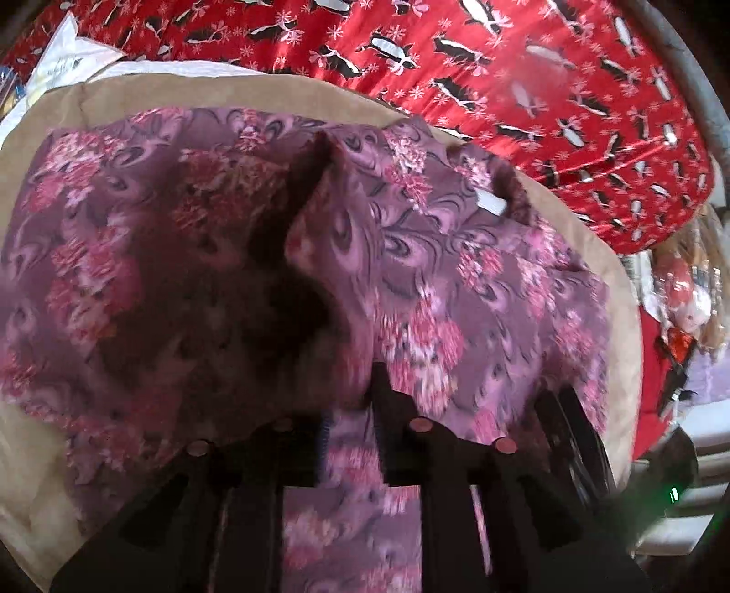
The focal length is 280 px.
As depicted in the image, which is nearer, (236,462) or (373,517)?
(236,462)

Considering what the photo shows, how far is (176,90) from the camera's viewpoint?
0.136 metres

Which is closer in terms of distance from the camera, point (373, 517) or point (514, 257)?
point (373, 517)

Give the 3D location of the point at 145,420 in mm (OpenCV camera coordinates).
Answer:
(-91, 54, 91)

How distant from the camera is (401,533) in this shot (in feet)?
0.368

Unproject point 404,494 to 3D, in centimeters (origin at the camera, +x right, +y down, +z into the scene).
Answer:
(2.6, 10.0, 11.6)

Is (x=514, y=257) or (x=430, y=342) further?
(x=514, y=257)

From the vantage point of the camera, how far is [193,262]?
112 mm

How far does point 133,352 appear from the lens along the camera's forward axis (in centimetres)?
9.5

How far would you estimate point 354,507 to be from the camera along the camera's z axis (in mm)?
107

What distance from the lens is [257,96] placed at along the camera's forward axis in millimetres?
153

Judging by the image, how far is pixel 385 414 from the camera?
0.278 ft

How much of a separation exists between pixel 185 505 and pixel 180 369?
72 millimetres

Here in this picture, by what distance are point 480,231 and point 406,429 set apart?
0.152m

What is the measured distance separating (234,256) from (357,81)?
225 millimetres

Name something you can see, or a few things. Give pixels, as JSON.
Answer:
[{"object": "white label", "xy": [491, 201]}]

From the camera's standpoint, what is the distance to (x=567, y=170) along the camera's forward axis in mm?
242

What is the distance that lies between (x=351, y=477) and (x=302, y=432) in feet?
0.193
